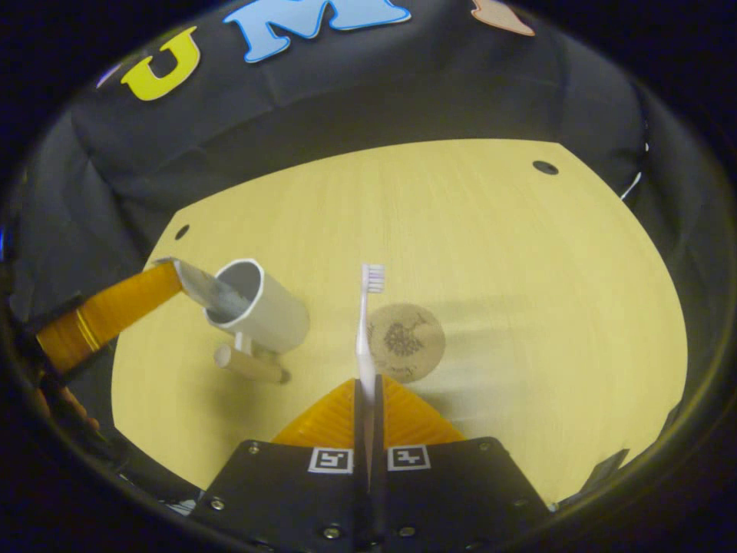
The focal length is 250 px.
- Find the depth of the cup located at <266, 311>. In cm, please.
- The camera is 20.8 centimetres from the cup located at <266, 311>.
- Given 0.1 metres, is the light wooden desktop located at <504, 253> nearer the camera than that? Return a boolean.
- False
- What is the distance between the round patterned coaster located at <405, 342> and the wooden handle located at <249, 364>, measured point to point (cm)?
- My estimate is 15.3 centimetres.
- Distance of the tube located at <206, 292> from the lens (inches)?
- I'd estimate 7.0 inches.
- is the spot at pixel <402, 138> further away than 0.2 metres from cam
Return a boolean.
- True
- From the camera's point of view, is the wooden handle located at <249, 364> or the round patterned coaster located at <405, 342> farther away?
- My answer is the round patterned coaster.
